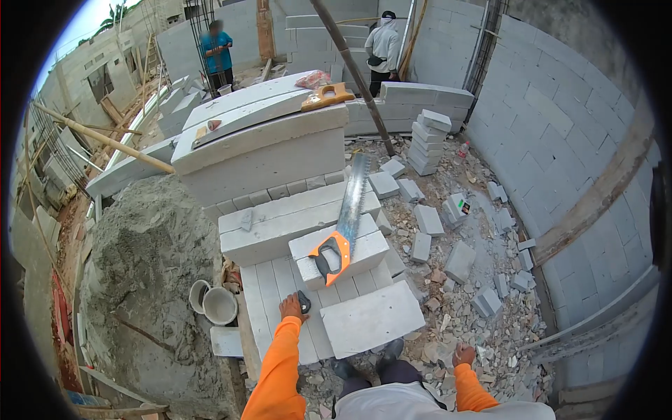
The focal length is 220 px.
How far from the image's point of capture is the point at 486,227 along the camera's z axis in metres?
1.727

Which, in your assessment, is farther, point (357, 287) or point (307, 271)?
point (357, 287)

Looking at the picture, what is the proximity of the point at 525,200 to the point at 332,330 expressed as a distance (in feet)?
7.157

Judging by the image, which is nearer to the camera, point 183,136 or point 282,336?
point 282,336

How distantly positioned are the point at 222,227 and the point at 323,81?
65.5 cm

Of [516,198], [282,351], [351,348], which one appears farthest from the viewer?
[516,198]

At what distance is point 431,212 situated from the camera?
1596 millimetres

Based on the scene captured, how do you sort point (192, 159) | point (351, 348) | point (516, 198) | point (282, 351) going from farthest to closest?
point (516, 198)
point (351, 348)
point (192, 159)
point (282, 351)

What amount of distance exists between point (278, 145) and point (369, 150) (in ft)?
5.564

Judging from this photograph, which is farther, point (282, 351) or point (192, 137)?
point (192, 137)

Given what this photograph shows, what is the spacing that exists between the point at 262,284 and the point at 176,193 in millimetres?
1553

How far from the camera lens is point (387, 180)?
1777 mm

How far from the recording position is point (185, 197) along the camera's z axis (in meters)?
1.627

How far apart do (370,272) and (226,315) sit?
3.352 ft

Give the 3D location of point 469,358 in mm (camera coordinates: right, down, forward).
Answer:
(423, 462, 482)

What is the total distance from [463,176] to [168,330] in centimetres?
323.4

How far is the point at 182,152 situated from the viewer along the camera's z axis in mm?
536

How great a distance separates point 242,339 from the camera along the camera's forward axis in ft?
3.447

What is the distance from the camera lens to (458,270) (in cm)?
141.4

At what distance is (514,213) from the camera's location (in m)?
1.730

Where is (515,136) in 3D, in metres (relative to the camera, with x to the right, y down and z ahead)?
(1.797, -0.805, 1.518)

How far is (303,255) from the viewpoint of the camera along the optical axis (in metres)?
0.659

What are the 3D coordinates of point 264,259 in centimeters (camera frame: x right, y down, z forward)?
(-31.0, 18.4, 85.4)
